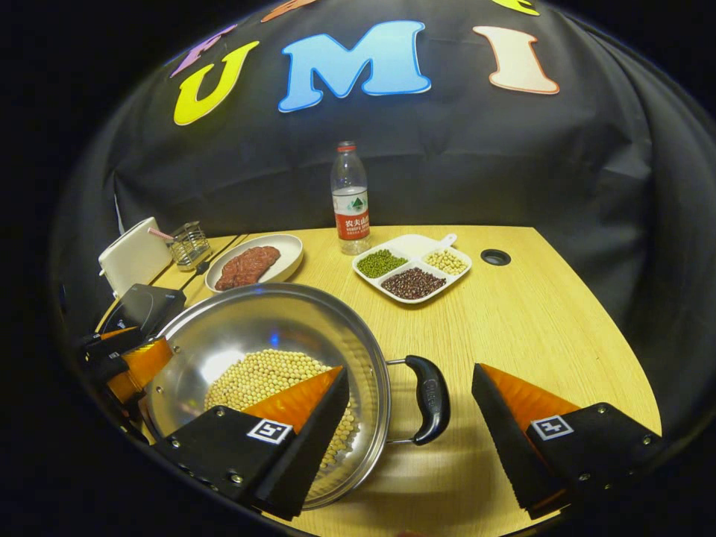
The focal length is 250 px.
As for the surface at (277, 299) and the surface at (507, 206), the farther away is the surface at (507, 206).
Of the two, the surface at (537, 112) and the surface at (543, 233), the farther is the surface at (543, 233).
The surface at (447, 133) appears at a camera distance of 38.6 cm.
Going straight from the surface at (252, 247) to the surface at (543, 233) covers 67.0 cm.
